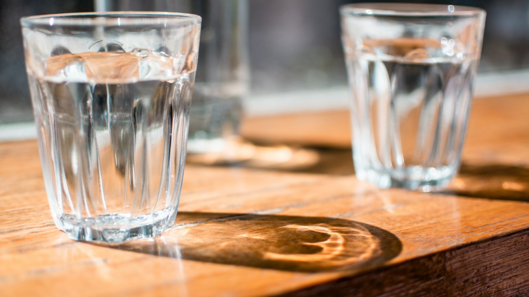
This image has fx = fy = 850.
[request] The clear glass tumbler near x=112, y=117 width? [mm]
[reply] Approximately 63 millimeters
[request] how long the clear glass tumbler near x=112, y=117 is? [mm]
[reply] Approximately 95 millimeters
[request] What's the camera depth reading for the clear glass tumbler near x=112, y=117? [mm]
[reply] Approximately 349 millimeters
[request] Roughly how long would you say the glass base near x=116, y=226 is? [mm]
[reply] Approximately 47 millimeters
[request] Now find how far the glass base near x=116, y=226 is from the clear glass tumbler near x=112, y=117. [mm]
[reply] Approximately 46 millimeters
[request] What would the glass rim near x=110, y=19 measure tip to tip? [mm]
[reply] Approximately 76 millimeters
